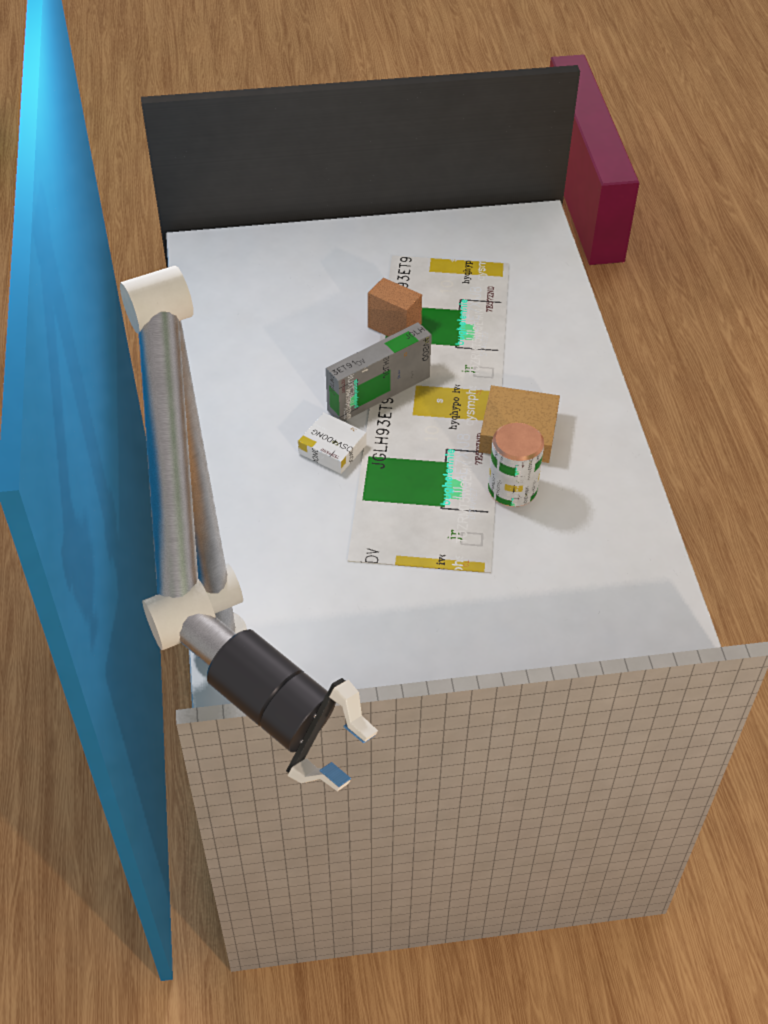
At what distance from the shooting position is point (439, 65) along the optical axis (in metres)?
3.93

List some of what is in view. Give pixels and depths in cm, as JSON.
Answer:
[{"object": "can", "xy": [515, 464], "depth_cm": 189.3}]

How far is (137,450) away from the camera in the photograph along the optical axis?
2548mm

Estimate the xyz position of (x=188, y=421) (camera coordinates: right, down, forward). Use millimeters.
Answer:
(-219, -101, 1488)

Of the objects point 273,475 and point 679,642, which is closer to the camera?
point 679,642

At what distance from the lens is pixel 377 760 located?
1.72m

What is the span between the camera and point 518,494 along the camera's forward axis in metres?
1.94

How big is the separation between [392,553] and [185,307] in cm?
63.7

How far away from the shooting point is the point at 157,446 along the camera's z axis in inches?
53.53

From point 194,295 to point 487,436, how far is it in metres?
0.60

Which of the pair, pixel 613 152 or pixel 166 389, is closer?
pixel 166 389

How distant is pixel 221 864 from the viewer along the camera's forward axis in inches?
74.45

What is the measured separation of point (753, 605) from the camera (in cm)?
268.2

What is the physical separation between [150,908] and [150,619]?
78.5 centimetres

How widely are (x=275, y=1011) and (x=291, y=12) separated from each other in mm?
3071

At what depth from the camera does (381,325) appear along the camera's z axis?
2193mm

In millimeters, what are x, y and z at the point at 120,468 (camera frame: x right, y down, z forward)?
(-435, -72, 2192)

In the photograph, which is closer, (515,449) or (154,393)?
(154,393)
